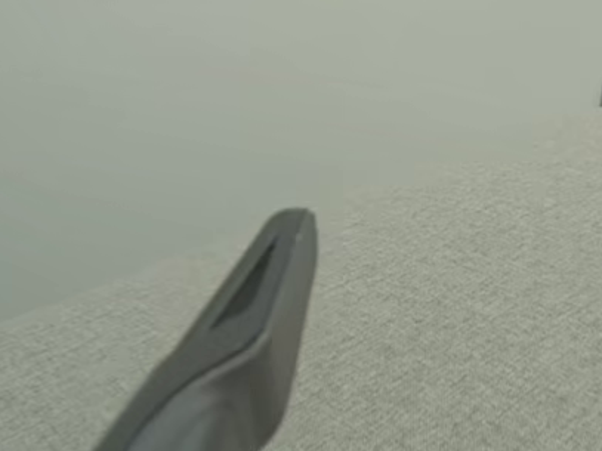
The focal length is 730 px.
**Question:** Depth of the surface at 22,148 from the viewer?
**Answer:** 56.7 cm

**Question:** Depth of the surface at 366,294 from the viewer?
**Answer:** 28.3 cm

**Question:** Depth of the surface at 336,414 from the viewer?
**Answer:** 21.8 cm

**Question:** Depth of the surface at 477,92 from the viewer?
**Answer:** 87.5 cm

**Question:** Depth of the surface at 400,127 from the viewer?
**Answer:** 81.2 cm

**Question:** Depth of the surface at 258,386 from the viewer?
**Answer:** 8.6 cm

